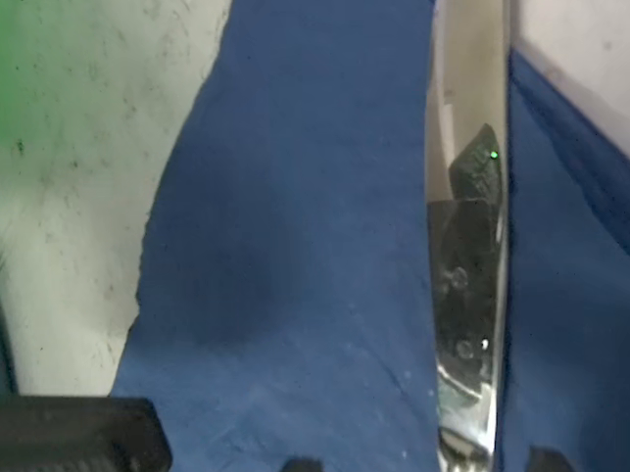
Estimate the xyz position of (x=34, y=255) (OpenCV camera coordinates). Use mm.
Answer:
(-104, 4, 276)

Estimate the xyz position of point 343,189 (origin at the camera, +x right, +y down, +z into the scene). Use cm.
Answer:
(0.6, -0.9, 12.9)

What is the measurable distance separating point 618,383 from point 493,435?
0.026 metres

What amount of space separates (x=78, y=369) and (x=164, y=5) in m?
0.145

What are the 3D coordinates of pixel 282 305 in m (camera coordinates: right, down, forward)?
(-0.006, 0.013, 0.153)

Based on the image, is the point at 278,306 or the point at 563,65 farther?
the point at 278,306

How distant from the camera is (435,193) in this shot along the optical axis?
109mm

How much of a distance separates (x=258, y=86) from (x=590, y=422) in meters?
0.087

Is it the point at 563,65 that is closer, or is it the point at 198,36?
the point at 563,65

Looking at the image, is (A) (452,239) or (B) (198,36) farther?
(B) (198,36)

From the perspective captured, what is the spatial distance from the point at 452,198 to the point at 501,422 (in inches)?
1.43

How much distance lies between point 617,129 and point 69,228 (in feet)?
0.663

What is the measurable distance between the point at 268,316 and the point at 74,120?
107 mm

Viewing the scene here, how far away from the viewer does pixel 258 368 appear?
0.166 m

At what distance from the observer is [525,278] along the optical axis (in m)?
0.102

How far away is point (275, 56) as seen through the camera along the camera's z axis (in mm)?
132

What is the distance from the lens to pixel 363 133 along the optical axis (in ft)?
0.399

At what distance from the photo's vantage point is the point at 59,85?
228 mm

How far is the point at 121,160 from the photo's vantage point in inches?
8.11

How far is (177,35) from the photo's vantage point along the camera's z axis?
0.549ft

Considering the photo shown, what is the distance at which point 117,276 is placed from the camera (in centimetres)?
22.4
